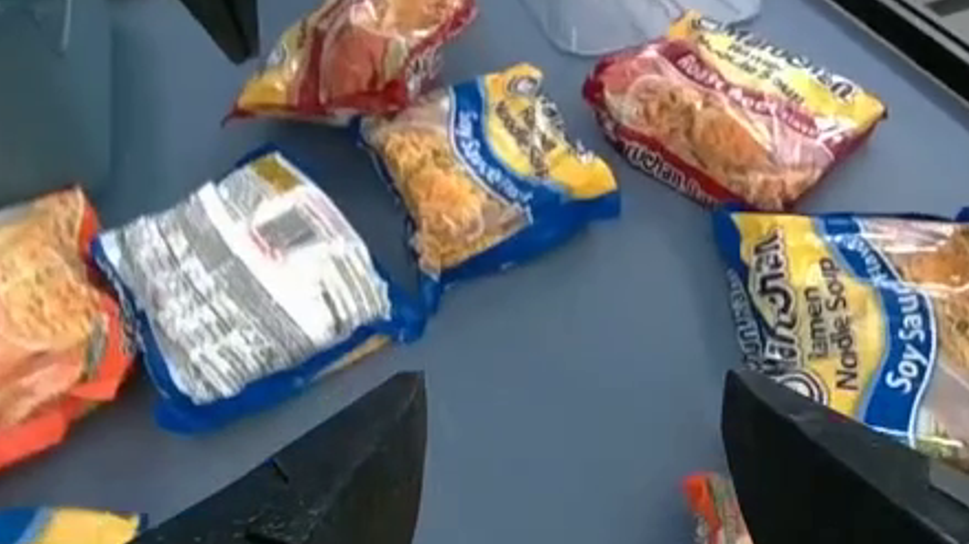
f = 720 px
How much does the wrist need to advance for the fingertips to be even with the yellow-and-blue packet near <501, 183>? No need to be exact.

Around 233 millimetres to go.

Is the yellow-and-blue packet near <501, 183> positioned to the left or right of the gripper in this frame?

Looks like left.

